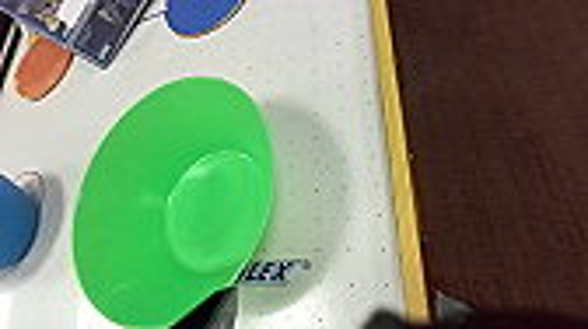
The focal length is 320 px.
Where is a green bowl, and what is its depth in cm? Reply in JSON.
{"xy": [176, 201], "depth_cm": 32.1}
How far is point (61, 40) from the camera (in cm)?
43.2
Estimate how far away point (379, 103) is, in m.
0.26
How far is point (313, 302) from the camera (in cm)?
23.1
